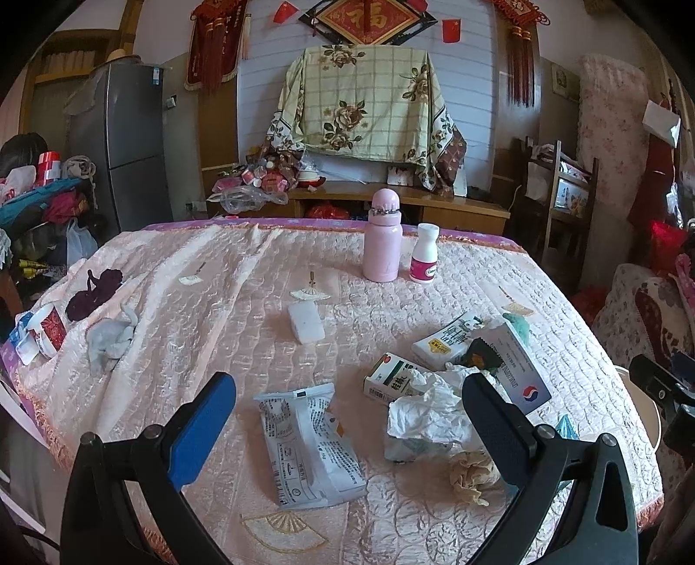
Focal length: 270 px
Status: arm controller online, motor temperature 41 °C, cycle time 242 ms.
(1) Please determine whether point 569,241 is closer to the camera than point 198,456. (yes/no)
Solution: no
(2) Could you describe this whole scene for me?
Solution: A table with a pale quilted cover stands in a lived-in room, holding a pink bottle, a small white bottle, some boxes, a printed packet and crumpled paper. Dark gripper arms reach in from the bottom of the view. Behind the table are a dark fridge, a low wooden cabinet, something draped in a floral cloth, and red hanging decorations.
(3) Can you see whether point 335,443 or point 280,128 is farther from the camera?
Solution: point 280,128
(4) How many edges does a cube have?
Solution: A cube has 12 edges.
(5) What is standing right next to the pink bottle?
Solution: A small white bottle with a pink label is standing next to it.
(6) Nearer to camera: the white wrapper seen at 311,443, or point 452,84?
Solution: the white wrapper seen at 311,443
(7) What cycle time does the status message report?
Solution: The reported cycle time is 242 ms.
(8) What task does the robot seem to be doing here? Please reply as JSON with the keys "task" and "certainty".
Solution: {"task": "possibly picking up or tidying items on a cluttered table", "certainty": "low"}
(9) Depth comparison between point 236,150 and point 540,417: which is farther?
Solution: point 236,150
